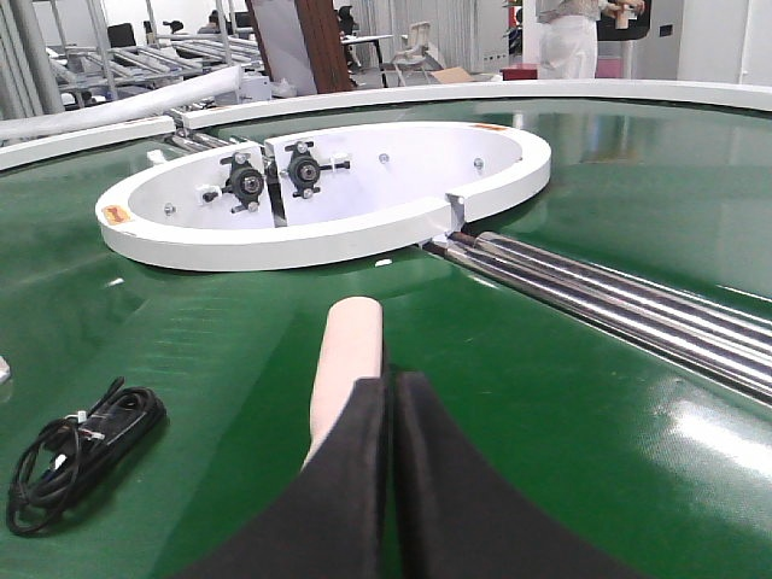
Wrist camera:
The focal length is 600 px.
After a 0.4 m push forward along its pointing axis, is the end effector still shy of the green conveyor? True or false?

False

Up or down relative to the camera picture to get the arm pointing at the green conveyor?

Down

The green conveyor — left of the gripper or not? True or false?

False

